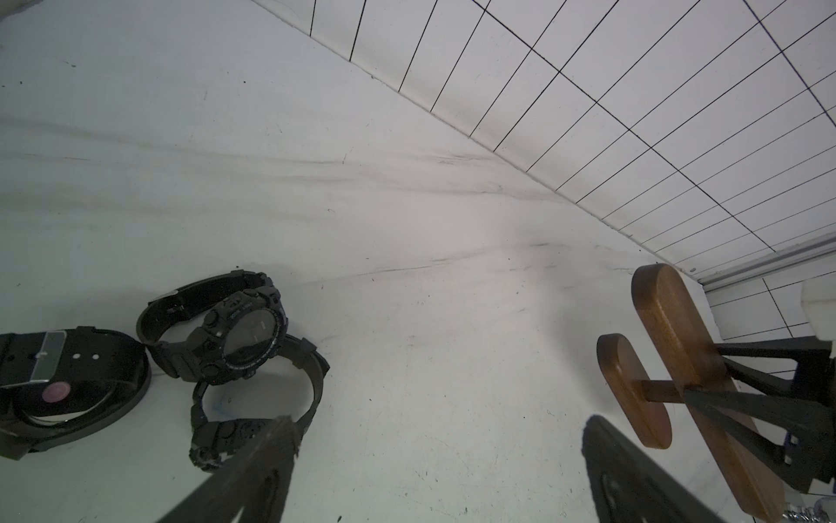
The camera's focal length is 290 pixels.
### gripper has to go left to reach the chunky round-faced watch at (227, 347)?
Yes.

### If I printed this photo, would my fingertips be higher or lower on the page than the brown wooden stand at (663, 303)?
Lower.

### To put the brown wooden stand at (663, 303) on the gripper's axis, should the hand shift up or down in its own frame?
Down.

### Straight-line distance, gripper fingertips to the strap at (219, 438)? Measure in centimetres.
13.3 centimetres.

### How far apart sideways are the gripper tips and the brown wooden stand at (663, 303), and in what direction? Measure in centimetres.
Right: 18.5 centimetres.

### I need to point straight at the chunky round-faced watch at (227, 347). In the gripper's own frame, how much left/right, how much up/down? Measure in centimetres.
Left: 11.6 centimetres / down: 2.7 centimetres.

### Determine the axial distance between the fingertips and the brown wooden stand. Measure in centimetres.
13.4 centimetres.

